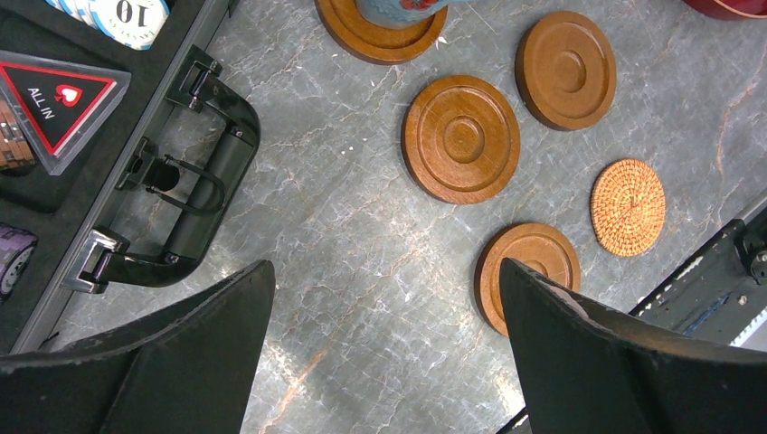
I need the approach-axis distance from the fingertips to the woven coaster located at <627, 194>. Measure in cm. Answer in JSON.
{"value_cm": 18.7}

left or right to line up w/ the woven coaster located at <627, 194>? Answer in JSON.
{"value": "right"}

